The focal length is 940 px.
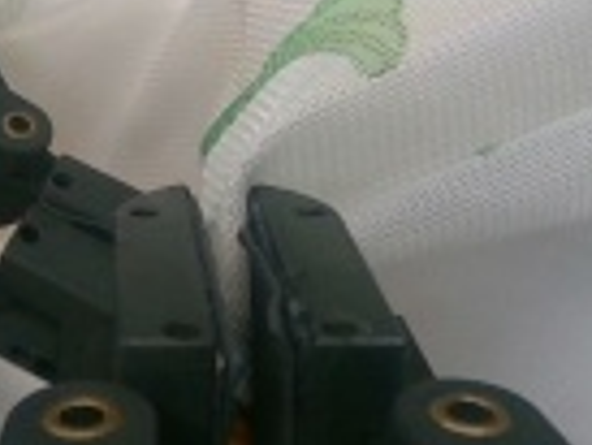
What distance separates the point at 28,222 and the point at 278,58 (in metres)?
0.049

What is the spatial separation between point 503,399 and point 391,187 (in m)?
0.079

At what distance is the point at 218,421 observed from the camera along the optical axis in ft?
0.261

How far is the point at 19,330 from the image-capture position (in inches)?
5.67

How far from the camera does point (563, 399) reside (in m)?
0.177

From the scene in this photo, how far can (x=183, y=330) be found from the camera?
0.080 m

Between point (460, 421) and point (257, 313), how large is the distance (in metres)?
0.026

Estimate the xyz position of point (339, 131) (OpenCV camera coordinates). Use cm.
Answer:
(0.6, -1.3, 14.2)

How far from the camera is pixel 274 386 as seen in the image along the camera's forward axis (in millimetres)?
85

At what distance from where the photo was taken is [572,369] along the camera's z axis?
180mm

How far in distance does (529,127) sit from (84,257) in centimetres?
7.5

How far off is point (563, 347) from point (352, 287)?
0.348 ft

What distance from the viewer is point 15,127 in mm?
154

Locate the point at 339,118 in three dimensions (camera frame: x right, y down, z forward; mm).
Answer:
(6, -15, 141)

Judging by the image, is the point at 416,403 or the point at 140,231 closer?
the point at 416,403

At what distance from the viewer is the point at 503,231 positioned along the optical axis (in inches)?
6.56

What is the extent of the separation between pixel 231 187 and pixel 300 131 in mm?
19

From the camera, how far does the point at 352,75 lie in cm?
14.3

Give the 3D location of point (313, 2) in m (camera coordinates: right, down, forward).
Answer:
(0.002, -0.038, 0.165)
